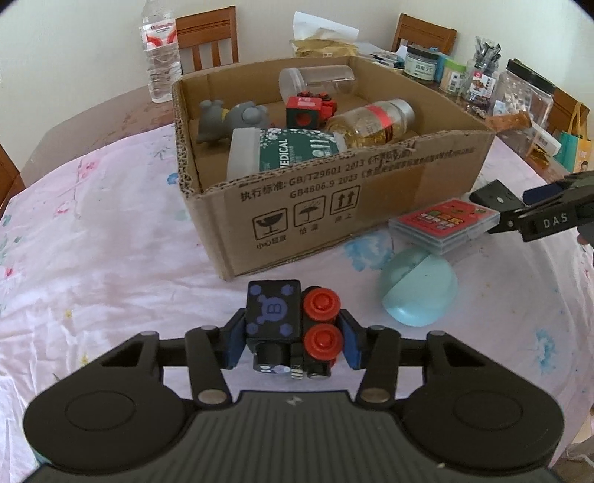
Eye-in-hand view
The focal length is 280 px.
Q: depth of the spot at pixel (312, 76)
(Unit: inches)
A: 11.4 inches
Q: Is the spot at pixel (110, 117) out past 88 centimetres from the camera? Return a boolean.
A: false
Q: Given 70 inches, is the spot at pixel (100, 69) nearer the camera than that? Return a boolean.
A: true
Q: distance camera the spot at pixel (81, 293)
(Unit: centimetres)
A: 16.3 centimetres
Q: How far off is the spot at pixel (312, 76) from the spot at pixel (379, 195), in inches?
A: 8.3 inches
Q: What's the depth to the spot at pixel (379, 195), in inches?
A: 6.8 inches
